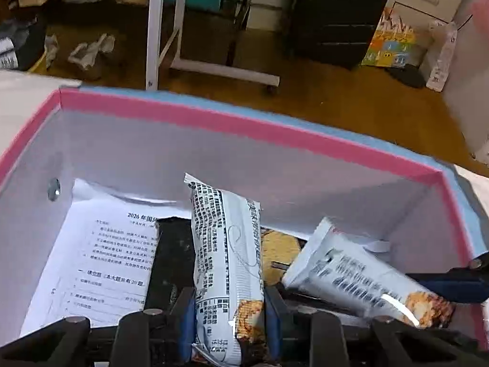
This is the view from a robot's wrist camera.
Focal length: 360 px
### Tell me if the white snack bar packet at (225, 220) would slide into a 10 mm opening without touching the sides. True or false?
false

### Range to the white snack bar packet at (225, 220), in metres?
0.152 m

